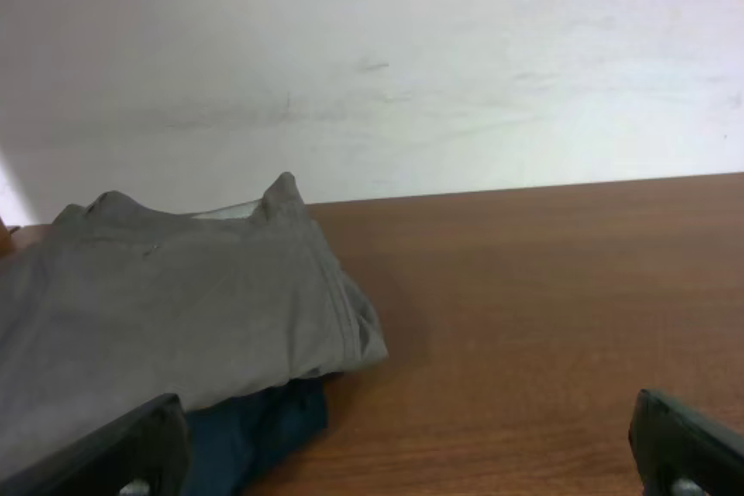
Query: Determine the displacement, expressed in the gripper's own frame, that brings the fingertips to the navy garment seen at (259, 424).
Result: Left by 3.6 in, down by 5.4 in and forward by 5.0 in
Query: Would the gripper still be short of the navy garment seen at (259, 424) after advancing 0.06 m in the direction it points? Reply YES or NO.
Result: YES
